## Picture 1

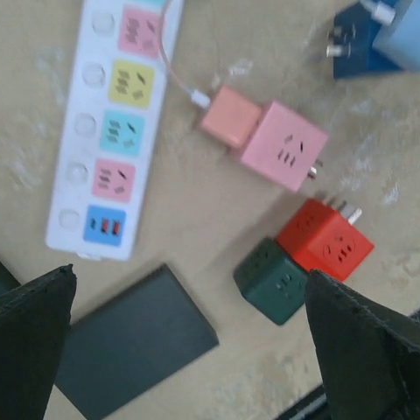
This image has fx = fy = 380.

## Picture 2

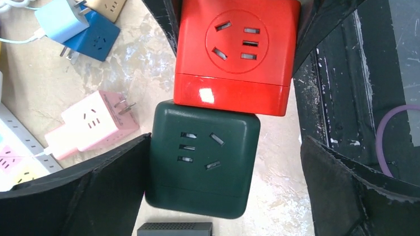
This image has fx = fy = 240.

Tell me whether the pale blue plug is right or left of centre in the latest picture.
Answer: Left.
